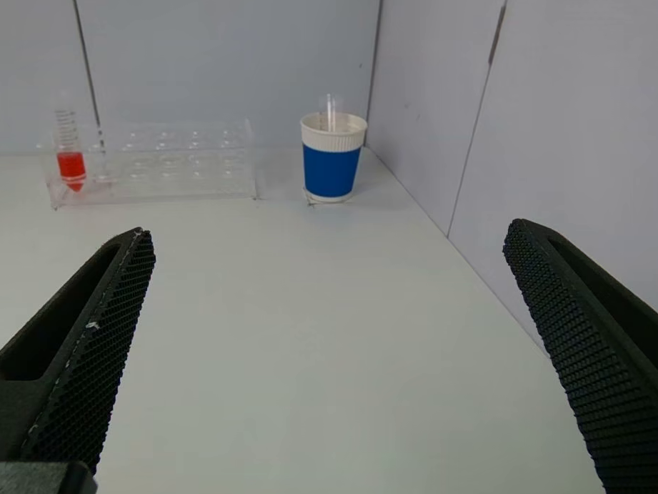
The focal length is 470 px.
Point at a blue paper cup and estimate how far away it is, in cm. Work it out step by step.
Position in the image: (329, 146)
Opposite edges: (303, 157), (359, 157)
Apparent size = 359 - 303 = 56 px
Physical size ≈ 6.3 cm
Depth = focal length · physical size / apparent size = 470 · 6.3 / 56 = 52.9 cm
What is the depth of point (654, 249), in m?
0.262
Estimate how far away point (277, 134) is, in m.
0.713
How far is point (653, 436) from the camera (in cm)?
7.3
